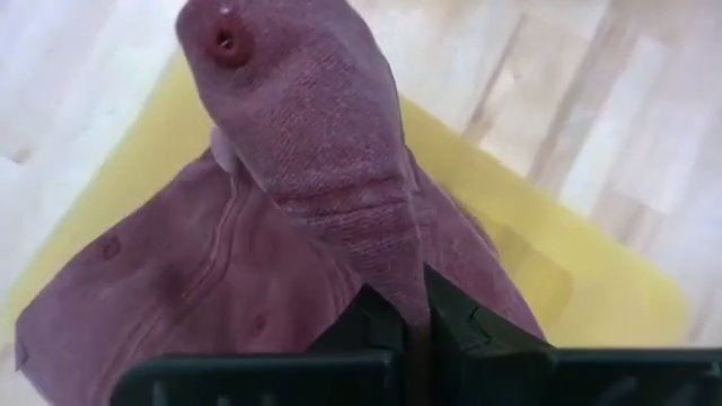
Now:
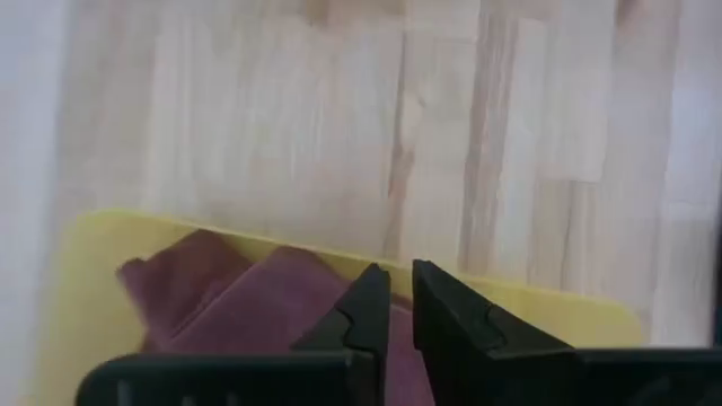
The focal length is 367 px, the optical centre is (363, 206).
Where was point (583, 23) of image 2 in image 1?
[705, 59]
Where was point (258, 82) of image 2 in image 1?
[381, 12]
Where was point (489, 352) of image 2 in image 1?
on the gripper
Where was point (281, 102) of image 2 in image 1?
[393, 34]
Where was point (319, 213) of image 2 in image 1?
hidden
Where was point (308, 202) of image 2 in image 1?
hidden
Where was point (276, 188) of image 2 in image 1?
hidden
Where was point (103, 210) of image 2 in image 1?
hidden
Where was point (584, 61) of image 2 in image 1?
[693, 95]
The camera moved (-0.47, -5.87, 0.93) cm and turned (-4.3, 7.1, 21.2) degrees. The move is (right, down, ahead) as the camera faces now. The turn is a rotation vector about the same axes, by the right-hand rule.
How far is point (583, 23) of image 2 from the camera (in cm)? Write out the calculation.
Same point in image 1: (705, 59)
Lens distortion: small
With the camera's turn undone = (705, 59) rotated by (4.3, -7.1, -21.2) degrees = (567, -60)
Shift in y = -60 - 23 = -83 px
Pixels from centre = -60 - 206 = -266 px
Depth = (focal length · move down - pixels from centre · move ahead) / shift = (367 · (-5.87) - (-266) · 0.93) / (-83) = (-2154.29 - (-247.38)) / (-83) = -1906.91 / (-83) = 23.0 cm
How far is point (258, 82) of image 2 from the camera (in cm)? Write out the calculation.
Same point in image 1: (381, 12)
Lens distortion: small
With the camera's turn undone = (381, 12) rotated by (4.3, -7.1, -21.2) degrees = (255, -12)
Shift in y = -12 - 82 = -94 px
Pixels from centre = -12 - 206 = -218 px
Depth = (focal length · move down - pixels from centre · move ahead) / shift = (367 · (-5.87) - (-218) · 0.93) / (-94) = (-2154.29 - (-202.74)) / (-94) = -1951.55 / (-94) = 20.8 cm
